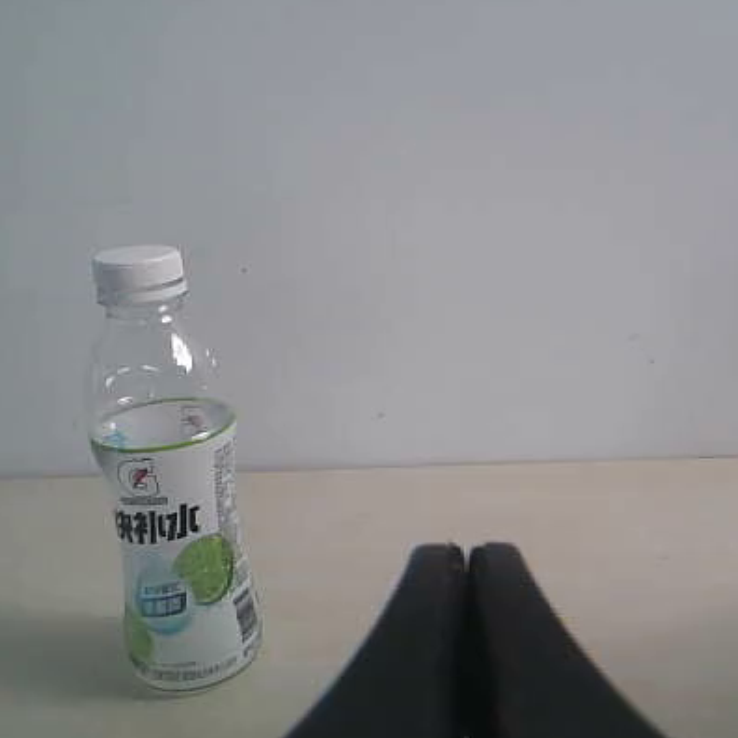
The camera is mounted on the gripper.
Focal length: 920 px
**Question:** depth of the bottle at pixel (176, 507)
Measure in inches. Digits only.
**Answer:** 16.9

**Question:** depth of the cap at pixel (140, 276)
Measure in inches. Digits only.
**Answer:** 16.1

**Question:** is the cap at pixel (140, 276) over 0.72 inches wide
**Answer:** yes

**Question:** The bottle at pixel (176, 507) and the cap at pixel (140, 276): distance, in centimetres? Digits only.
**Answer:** 10.8

